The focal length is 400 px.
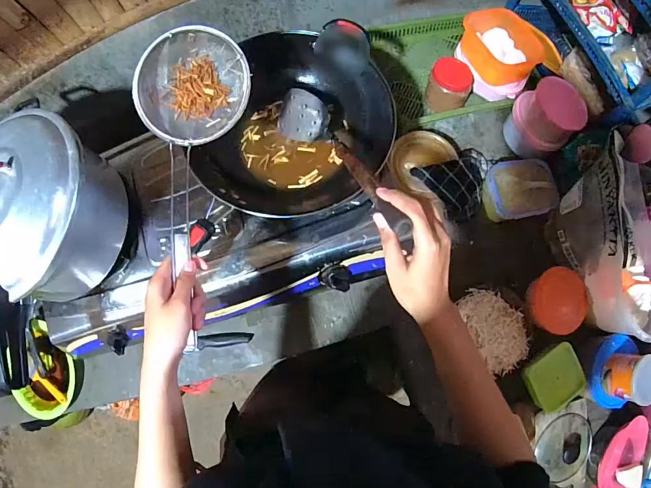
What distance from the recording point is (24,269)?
41.6 cm

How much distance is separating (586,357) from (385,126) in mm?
555

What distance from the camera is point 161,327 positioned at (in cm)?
36.4

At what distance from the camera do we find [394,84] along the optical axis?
81.2 cm

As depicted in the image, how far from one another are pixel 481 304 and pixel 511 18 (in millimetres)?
593

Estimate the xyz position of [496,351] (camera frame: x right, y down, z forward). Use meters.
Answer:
(0.325, 0.189, 0.678)

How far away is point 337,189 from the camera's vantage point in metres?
0.66

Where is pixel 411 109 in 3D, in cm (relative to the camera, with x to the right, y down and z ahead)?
(18.9, -28.8, 80.9)

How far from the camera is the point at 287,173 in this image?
2.064ft

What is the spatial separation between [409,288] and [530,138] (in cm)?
54.1

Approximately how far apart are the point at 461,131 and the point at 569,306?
41.3 cm

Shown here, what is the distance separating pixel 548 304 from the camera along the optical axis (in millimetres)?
661

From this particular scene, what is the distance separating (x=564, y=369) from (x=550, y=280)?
16.9 centimetres

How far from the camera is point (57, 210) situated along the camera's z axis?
16.98 inches

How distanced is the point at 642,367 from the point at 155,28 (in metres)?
1.01

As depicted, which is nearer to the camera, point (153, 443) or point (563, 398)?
point (153, 443)

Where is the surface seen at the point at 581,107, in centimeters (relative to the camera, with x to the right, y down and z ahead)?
(49.7, -27.5, 62.0)

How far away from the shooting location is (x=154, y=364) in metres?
0.36

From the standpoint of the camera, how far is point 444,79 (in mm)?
721
